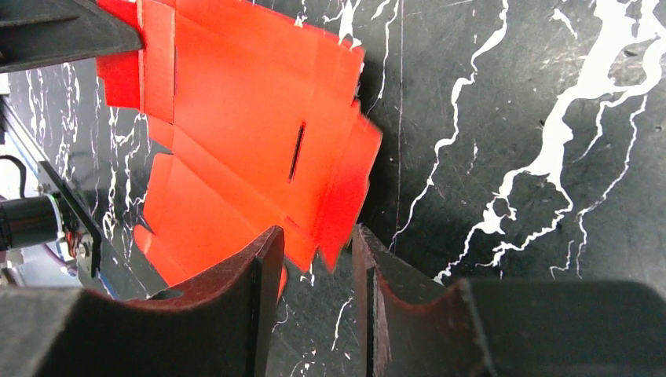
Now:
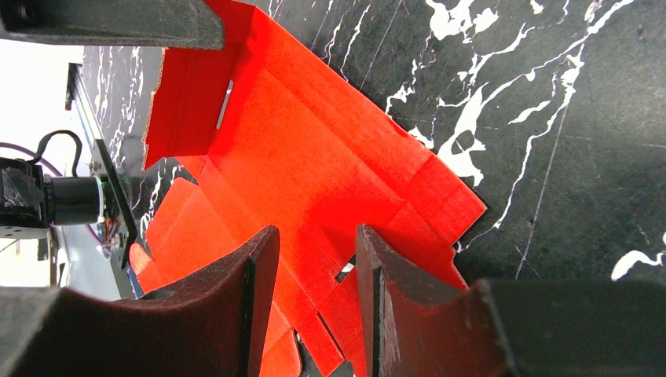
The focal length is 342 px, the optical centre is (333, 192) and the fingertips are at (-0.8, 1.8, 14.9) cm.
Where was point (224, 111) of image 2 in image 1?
[173, 78]
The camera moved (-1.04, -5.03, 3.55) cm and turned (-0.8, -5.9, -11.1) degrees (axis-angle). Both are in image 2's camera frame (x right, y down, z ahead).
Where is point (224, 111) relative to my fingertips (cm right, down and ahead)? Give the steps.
In image 1: (173, 78)
Lens distortion: small
With the camera's turn undone = (173, 78) rotated by (0.8, 5.9, 11.1) degrees = (237, 53)
Parallax in y = 53 − 111 = -58 px
Pixels from centre = 53 − 192 = -139 px
Depth = (focal length × move down − pixels from centre × move ahead) ÷ parallax = (342 × (-5.03) − (-139) × 3.55) ÷ (-58) = (-1720.26 − (-493.45)) ÷ (-58) = -1226.81 ÷ (-58) = 21.2 cm
Right of the camera = (x − centre x) × depth ÷ focal length = (224 − 333) × 21.2 ÷ 342 = -6.8 cm
Down from the camera = (y − centre y) × depth ÷ focal length = (111 − 192) × 21.2 ÷ 342 = -5.0 cm
From the fingertips = (right, down, depth) − fingertips = (-6.8, -5.0, 21.2) − (-0.8, 1.8, 14.9) = (-6.0, -6.8, 6.3) cm
Between the fingers? no
